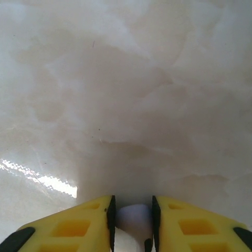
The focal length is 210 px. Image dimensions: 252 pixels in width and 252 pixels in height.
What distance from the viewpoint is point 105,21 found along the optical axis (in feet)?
0.270

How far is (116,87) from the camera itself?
86mm

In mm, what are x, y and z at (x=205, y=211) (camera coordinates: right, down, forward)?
(29, 31, 73)

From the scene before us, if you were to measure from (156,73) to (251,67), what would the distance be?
1.52 inches

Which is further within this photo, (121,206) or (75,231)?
(121,206)

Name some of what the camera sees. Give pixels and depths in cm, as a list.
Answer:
- pale lilac earbud (135, 216): 8.4 cm

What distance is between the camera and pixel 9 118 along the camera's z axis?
91 mm

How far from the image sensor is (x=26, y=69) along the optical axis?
0.286ft

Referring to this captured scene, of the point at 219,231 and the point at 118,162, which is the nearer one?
the point at 219,231

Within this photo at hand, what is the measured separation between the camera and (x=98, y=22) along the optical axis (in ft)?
0.271

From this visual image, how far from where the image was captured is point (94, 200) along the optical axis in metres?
0.084

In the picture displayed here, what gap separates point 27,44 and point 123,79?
4.2 cm

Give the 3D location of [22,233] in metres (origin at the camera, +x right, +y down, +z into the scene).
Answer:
(-0.031, 0.032, 0.062)

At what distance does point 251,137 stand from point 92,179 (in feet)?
0.234

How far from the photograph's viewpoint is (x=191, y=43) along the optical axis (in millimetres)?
81

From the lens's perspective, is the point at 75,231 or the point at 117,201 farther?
the point at 117,201

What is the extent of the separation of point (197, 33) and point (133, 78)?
31mm

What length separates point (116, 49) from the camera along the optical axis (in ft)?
0.274
